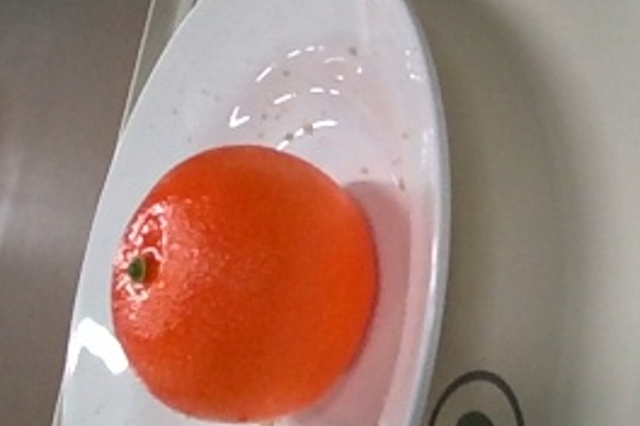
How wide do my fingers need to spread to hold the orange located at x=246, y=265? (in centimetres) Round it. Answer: 7 centimetres
